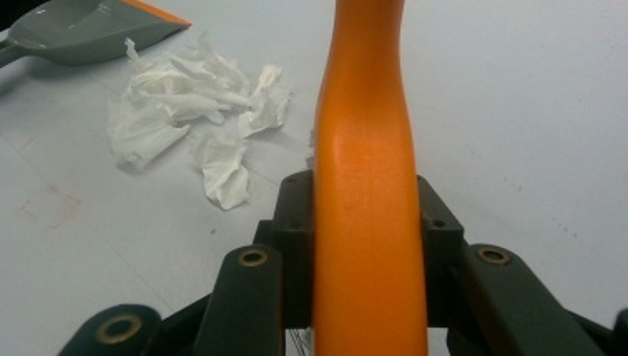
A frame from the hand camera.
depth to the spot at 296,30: 13.9 inches
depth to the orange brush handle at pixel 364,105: 3.4 inches
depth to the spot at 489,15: 12.5 inches
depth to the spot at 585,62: 10.1 inches
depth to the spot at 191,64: 10.8 inches
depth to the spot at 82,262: 8.6 inches
